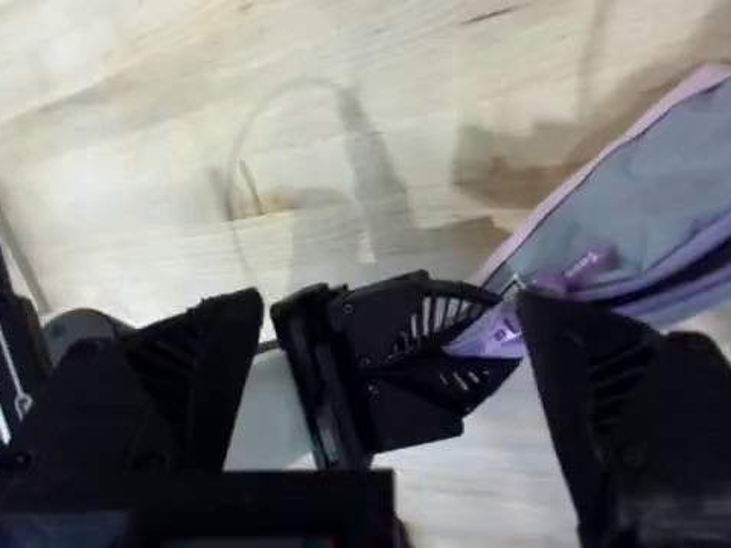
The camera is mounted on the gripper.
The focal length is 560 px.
Q1. Is the point at (96, 268) or the point at (459, 181) the nearer one?
[A] the point at (96, 268) [B] the point at (459, 181)
A1. B

Q2. Is the point at (509, 189) or the point at (705, 140) the nearer one?
[A] the point at (509, 189) [B] the point at (705, 140)
A2. B

Q3. Is the point at (401, 513) or the point at (698, 28) the nearer one?
[A] the point at (698, 28) [B] the point at (401, 513)
A3. A

Q4. For this image, is the point at (483, 516) less than 1 metre away from the camera?
[A] Yes [B] No
A4. A

Q5. How long would a straight line from the point at (698, 28) to the point at (483, 516) be?
[A] 0.373 metres [B] 0.542 metres
A5. A

